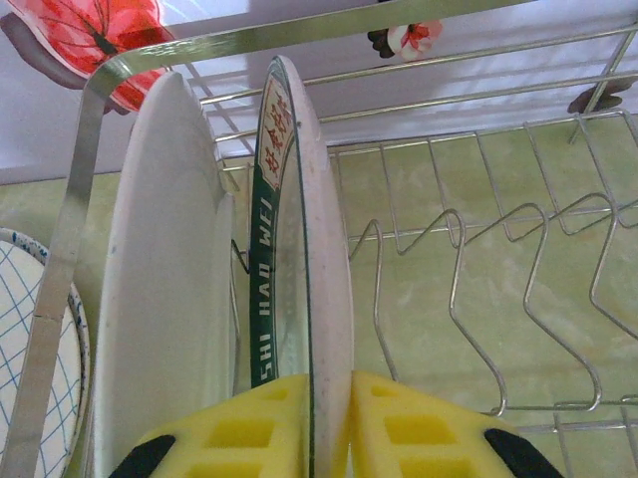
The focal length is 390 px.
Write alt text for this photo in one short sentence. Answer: Yellow gripper fingers hold a green-banded plate upright in a metal wire dish rack.
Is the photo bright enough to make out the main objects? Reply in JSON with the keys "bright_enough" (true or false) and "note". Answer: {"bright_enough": true, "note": "The scene is well lit and the main objects are easy to make out."}
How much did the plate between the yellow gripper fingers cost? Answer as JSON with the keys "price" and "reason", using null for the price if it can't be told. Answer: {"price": null, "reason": "The photo can't show what the plate cost, and no price tag is visible."}
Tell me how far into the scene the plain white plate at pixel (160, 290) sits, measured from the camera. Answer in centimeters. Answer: It's about 9.2 centimetres away.
